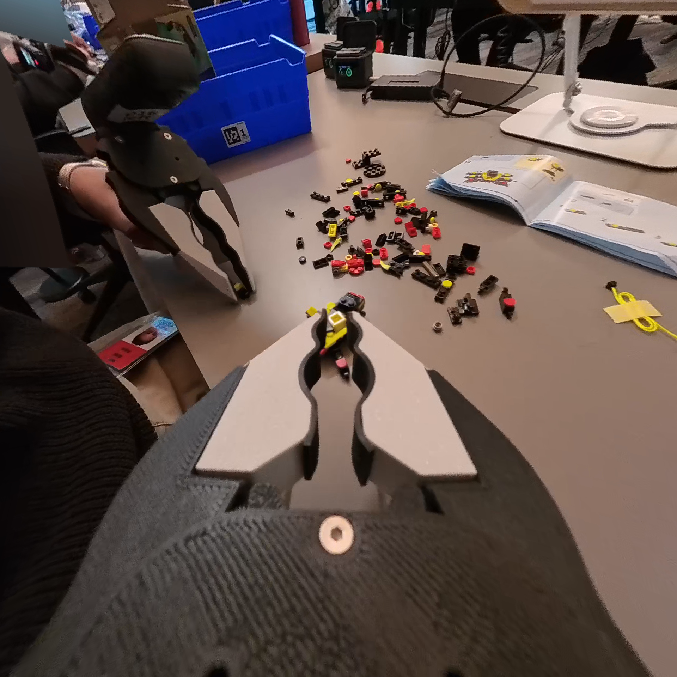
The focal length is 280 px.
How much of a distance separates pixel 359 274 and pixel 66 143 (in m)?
0.91

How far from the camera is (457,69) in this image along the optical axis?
602 mm

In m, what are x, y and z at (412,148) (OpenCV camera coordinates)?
(0.112, -0.287, 0.429)

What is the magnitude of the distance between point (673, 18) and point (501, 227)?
209.9 centimetres

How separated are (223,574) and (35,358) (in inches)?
10.15

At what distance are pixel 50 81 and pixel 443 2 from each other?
198.6 cm

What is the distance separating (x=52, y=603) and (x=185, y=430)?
0.16 meters

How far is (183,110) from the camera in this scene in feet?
1.38

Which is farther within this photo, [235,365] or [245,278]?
[245,278]

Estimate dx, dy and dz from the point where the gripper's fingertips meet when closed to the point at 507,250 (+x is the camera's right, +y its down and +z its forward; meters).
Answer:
(0.167, -0.072, 0.127)

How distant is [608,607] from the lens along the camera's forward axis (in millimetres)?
135

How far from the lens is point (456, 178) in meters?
0.34

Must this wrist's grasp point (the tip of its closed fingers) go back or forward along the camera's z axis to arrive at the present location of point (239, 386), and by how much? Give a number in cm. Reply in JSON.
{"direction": "back", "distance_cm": 6.6}

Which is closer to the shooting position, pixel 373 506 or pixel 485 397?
pixel 373 506

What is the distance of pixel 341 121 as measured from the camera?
1.721 ft

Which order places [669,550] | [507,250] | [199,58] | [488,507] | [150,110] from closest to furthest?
[488,507] → [669,550] → [150,110] → [507,250] → [199,58]

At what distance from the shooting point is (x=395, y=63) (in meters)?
0.69

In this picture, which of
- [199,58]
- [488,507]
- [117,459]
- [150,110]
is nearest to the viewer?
[488,507]

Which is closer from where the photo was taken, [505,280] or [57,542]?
[57,542]

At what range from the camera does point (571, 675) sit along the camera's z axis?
37 mm

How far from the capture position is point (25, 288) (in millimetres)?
1615

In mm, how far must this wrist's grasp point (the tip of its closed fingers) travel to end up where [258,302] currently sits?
156

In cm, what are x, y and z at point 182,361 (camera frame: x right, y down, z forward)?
(-16.0, 2.3, 29.2)

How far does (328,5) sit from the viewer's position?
2.55 metres

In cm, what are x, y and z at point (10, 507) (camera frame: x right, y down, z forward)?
(-17.1, 8.8, 14.8)

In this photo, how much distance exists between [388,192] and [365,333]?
305 millimetres

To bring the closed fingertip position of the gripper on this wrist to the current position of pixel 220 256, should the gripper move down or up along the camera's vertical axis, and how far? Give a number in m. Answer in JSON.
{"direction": "up", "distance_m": 0.072}
